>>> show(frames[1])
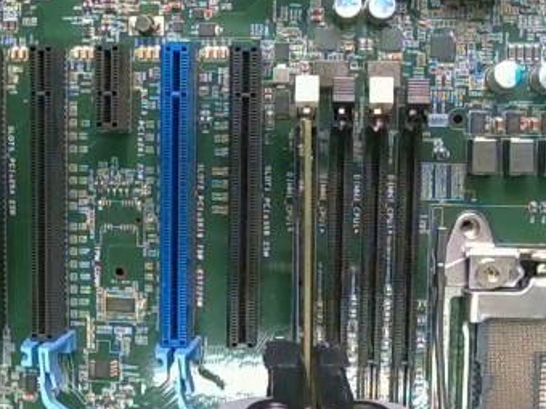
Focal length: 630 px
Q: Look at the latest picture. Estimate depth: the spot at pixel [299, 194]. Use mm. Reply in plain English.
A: 193 mm or so.
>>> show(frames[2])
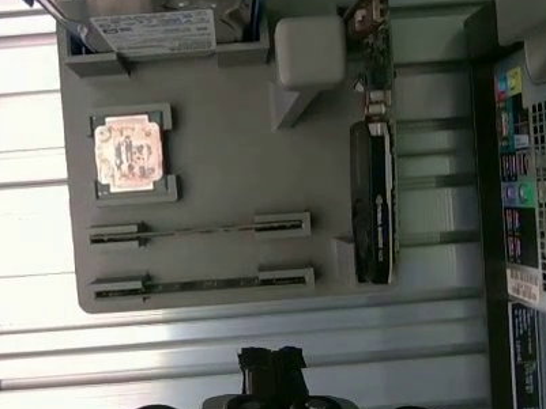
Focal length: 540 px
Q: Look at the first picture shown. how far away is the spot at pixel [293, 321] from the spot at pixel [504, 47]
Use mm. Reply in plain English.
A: My estimate is 105 mm.
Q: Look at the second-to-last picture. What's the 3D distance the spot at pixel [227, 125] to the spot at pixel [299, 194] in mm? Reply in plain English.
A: roughly 31 mm
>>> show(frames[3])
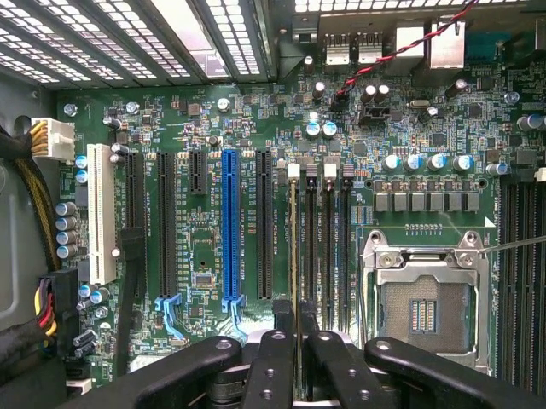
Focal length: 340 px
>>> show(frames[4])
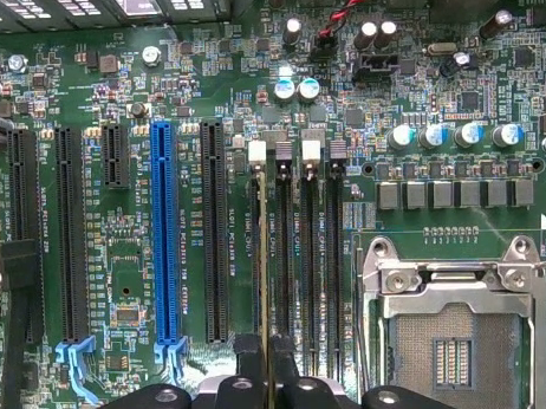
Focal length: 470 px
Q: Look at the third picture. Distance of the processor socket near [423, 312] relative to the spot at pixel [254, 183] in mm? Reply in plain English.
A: Roughly 130 mm.
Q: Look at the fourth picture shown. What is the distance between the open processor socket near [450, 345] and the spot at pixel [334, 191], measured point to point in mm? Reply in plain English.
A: About 80 mm.
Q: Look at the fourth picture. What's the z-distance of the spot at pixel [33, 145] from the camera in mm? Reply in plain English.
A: Close to 192 mm.
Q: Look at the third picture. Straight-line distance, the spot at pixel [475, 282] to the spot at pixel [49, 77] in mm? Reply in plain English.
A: They're about 281 mm apart.
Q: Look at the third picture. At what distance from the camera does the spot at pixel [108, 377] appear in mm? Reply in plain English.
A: 222 mm.
